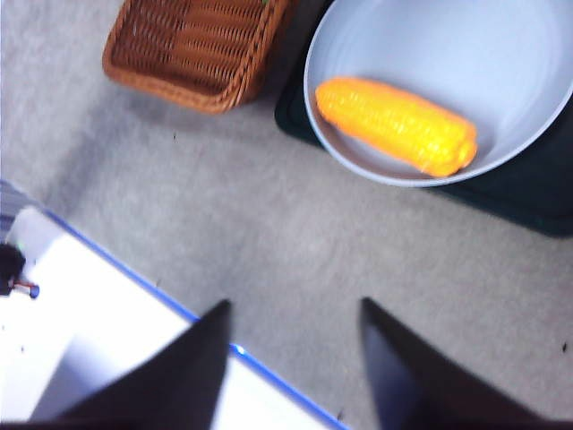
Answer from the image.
The horizontal offset in the image from the tool tip to the orange-yellow corn at 403,124 is 8 centimetres to the right.
For the fingertips to be even with the black tray at 528,190, the arm must advance 16 centimetres.
Relative to my fingers, the black tray at 528,190 is on my right.
According to the wrist camera, the orange-yellow corn at 403,124 sits relative to the claw's center line at 3 centimetres up.
The lateral correction needed for the brown wicker basket at 198,54 is to the left.
Along the gripper's pointing direction, the orange-yellow corn at 403,124 lies ahead of the fingertips by 18 centimetres.
